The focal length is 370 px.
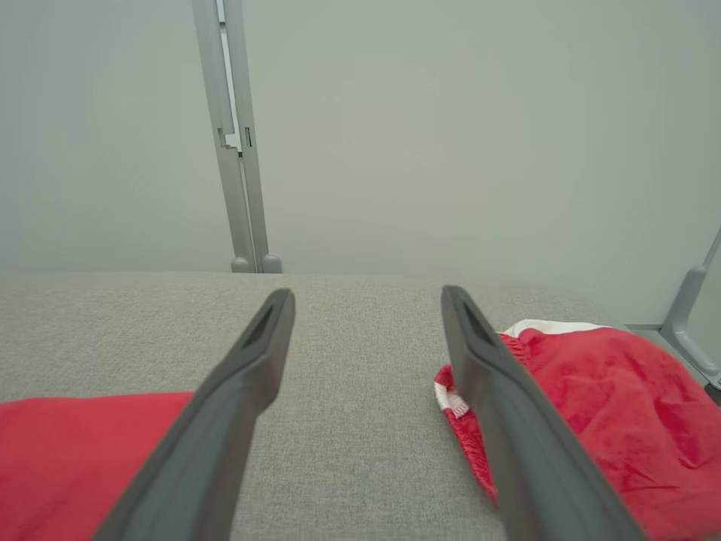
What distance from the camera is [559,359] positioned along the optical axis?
0.926ft

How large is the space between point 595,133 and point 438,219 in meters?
0.318

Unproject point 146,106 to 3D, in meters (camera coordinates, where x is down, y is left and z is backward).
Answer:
(-0.296, 0.386, -0.654)

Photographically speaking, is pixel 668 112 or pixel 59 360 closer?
pixel 59 360

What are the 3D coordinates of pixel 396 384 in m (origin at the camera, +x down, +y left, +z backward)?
(0.092, -0.030, -0.298)

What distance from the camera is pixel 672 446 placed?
0.702 feet

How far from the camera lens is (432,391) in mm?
292

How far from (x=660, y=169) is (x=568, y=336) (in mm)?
596

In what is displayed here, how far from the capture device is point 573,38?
0.600 m

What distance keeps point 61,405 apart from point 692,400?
408mm

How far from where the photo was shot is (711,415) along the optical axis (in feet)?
0.743

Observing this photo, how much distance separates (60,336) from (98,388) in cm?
9.8

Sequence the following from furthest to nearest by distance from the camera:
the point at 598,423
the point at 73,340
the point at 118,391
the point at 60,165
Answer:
the point at 60,165 → the point at 73,340 → the point at 118,391 → the point at 598,423

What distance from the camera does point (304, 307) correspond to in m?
0.397

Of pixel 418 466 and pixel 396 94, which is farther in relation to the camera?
pixel 396 94

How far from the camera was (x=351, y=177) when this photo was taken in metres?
0.719

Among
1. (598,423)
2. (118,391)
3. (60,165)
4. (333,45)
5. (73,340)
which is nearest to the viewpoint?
(598,423)

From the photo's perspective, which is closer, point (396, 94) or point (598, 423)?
point (598, 423)

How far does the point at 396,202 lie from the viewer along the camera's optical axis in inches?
29.10

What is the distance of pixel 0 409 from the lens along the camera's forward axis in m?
0.215

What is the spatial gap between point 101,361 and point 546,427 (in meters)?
0.357

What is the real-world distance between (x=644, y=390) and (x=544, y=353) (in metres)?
0.067

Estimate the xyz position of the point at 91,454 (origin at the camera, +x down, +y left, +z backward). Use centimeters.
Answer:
(10.1, 14.7, -19.6)
